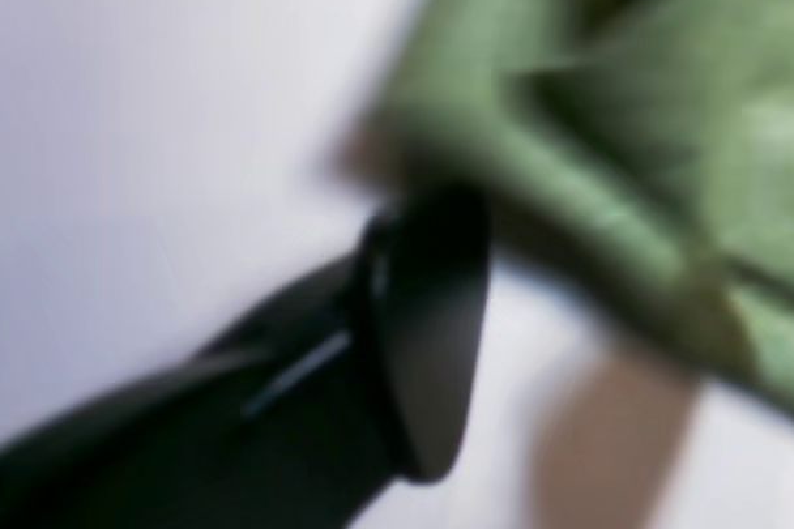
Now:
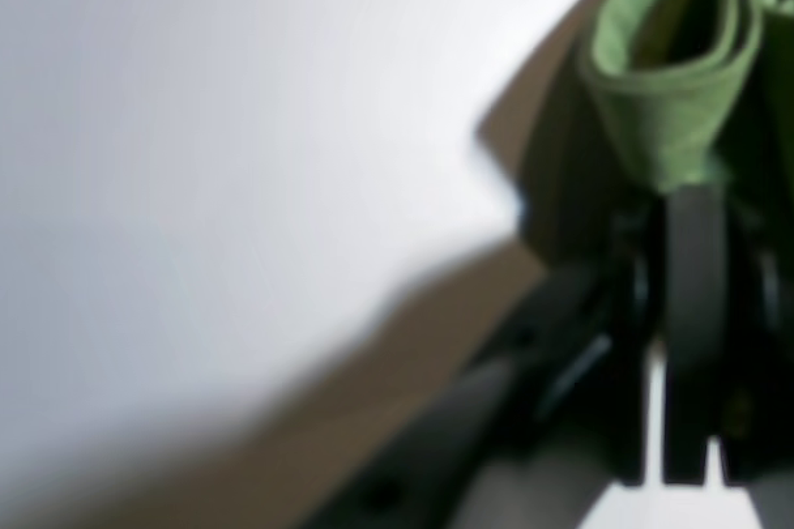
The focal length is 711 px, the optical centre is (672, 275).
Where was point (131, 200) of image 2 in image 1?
[107, 303]
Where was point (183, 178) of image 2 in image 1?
[141, 274]
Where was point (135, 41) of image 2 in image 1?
[65, 175]
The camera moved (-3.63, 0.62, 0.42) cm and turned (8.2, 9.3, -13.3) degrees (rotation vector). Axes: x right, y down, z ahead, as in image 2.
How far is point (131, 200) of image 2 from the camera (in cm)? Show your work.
In image 1: (107, 303)
Lens distortion: small
With the camera's turn undone = (107, 303) rotated by (-8.2, -9.3, 13.3) degrees = (-114, 250)
Shift in x = -114 - 131 = -245 px
Pixels from centre = -114 - 672 = -786 px
Depth = (focal length * move right - pixels from centre * move ahead) / shift = (711 * (-3.63) - (-786) * 0.42) / (-245) = (-2580.93 - (-330.12)) / (-245) = -2250.81 / (-245) = 9.2 cm
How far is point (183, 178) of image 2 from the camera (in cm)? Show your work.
In image 1: (141, 274)
Lens distortion: small
With the camera's turn undone = (141, 274) rotated by (-8.2, -9.3, 13.3) degrees = (-58, 227)
Shift in x = -58 - 183 = -241 px
Pixels from centre = -58 - 672 = -730 px
Depth = (focal length * move right - pixels from centre * move ahead) / shift = (711 * (-3.63) - (-730) * 0.42) / (-241) = (-2580.93 - (-306.6)) / (-241) = -2274.33 / (-241) = 9.4 cm
